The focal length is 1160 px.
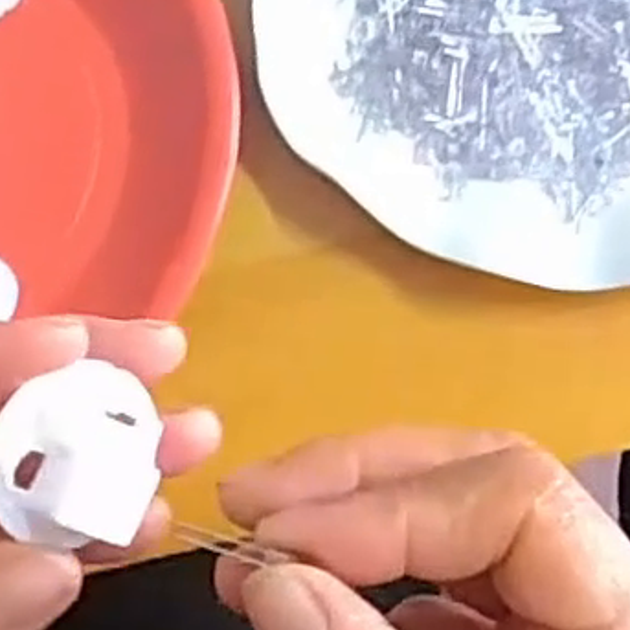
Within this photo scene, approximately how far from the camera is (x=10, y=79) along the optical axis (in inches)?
14.01

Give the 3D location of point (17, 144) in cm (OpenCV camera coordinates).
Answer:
(-9.0, -5.2, 35.5)

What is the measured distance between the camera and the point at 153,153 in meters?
0.341

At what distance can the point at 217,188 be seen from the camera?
32.3cm

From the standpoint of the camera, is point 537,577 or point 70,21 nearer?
point 537,577

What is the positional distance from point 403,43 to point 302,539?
17.0cm

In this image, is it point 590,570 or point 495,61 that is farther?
point 495,61

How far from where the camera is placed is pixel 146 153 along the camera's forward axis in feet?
1.133

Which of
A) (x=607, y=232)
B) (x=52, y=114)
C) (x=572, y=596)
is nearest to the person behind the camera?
(x=572, y=596)

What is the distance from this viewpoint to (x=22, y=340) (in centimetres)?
20.7

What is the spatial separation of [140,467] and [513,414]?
0.482 ft

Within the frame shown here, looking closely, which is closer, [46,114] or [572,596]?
[572,596]

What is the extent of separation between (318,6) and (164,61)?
0.048 metres

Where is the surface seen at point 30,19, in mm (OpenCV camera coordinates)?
(-88, -91, 356)

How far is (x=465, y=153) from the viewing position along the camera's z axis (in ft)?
1.059

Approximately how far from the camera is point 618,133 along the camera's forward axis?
1.044ft

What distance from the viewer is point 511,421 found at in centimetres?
33.7

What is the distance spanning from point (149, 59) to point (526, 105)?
0.112 m

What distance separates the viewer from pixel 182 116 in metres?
0.332

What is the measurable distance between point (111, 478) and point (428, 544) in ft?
0.189

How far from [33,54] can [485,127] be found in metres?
0.141

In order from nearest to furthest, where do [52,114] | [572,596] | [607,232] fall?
[572,596] < [607,232] < [52,114]

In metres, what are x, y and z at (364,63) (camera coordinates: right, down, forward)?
(0.014, -0.072, 0.327)
